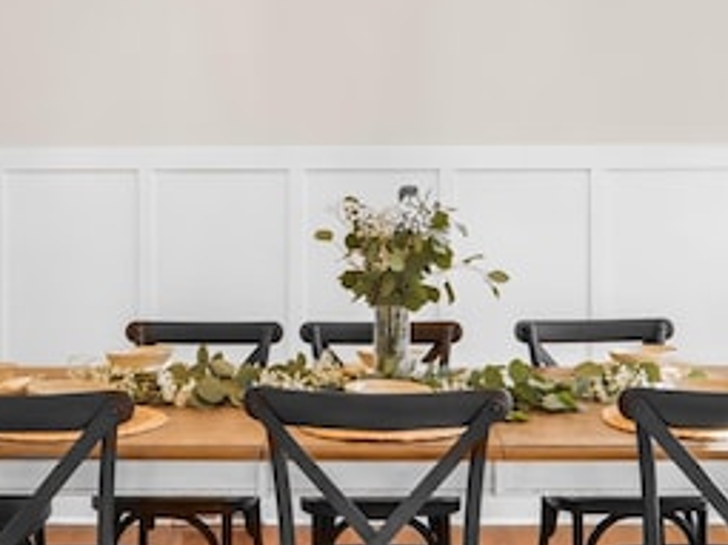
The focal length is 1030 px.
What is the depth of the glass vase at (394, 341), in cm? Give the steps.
Edges: (393, 305), (390, 377)
True span ≈ 17.0 cm
Span in pixels = sqrt((393 - 390)^2 + (377 - 305)^2) = 72 px
Depth = focal length * true span / span in pixels = 1030 * 17.0 / 72 = 243.2 cm
